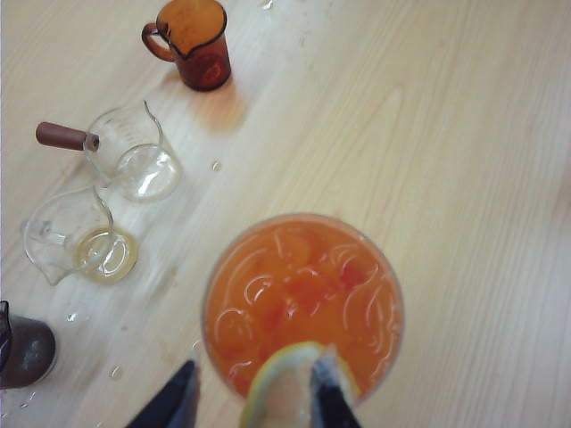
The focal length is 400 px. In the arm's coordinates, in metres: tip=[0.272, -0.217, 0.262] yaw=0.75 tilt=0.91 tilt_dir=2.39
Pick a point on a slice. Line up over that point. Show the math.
Slice: at (272, 392)
Spot straight below the gripper: (259, 378)
Offset right in the picture ≈ 0.003 m
Offset up in the picture ≈ -0.003 m
Picture right, in the arm's axes = (cos(yaw), sin(yaw)) = (cos(0.75), sin(0.75)) = (0.732, 0.682)
Picture up, in the arm's axes = (-sin(yaw), cos(yaw)) = (-0.682, 0.732)
Move = offset right × picture right + offset up × picture up = 0.003 × (0.732, 0.682) + (-0.003) × (-0.682, 0.732) = (0.004, 0.000) m
Target = tip + move = (0.272, -0.217) + (0.004, 0.000) = (0.276, -0.217) m
Length of the move = √(0.004² + 0.000²) = 0.004 m
Lined up already (within 0.02 m)? 0.004 < 0.02, so yes
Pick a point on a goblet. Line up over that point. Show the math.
Goblet: at (304, 293)
Spot straight below the gripper: (259, 378)
Offset right in the picture ≈ 0.009 m
Offset up in the picture ≈ 0.030 m
Picture right, in the arm's axes = (cos(yaw), sin(yaw)) = (cos(0.75), sin(0.75)) = (0.732, 0.682)
Picture up, in the arm's axes = (-sin(yaw), cos(yaw)) = (-0.682, 0.732)
Move = offset right × picture right + offset up × picture up = 0.009 × (0.732, 0.682) + 0.030 × (-0.682, 0.732) = (-0.014, 0.028) m
Target = tip + move = (0.272, -0.217) + (-0.014, 0.028) = (0.258, -0.189) m
Length of the move = √((-0.014)² + 0.028²) = 0.031 m
Lined up already (within 0.02 m)? 0.031 ≥ 0.02, so no
